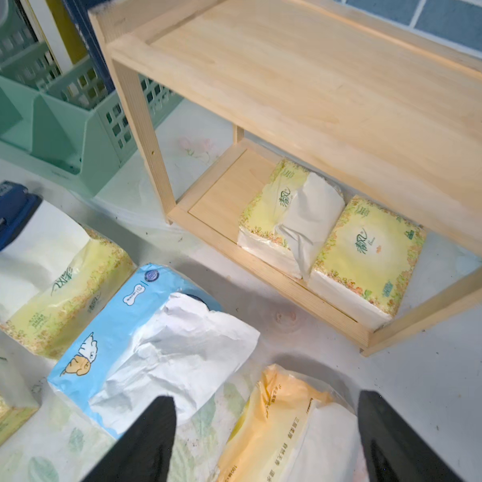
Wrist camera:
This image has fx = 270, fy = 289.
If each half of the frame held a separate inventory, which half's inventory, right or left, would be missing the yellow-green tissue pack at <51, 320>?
right
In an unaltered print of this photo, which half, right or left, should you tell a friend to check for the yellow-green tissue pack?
left
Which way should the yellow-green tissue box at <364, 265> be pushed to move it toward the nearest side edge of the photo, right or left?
right
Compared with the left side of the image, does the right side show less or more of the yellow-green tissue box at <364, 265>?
more
